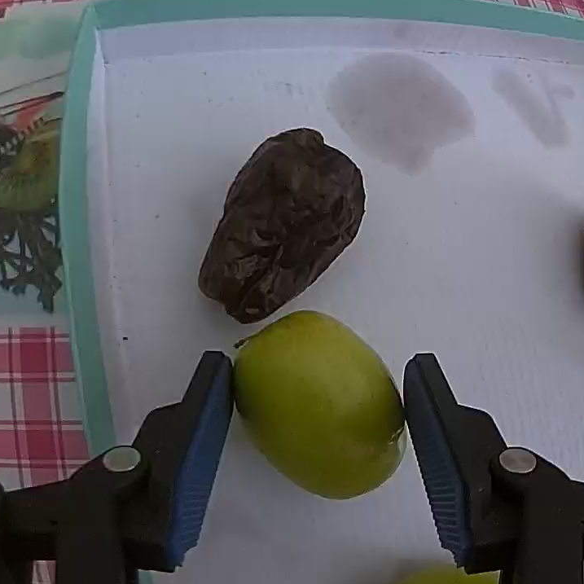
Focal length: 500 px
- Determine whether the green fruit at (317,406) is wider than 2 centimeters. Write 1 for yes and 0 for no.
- 1
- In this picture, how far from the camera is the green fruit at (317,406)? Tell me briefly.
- Estimated at 10.1 centimeters.
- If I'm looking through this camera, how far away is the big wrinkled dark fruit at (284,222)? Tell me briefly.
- I'd say 12.5 centimeters.
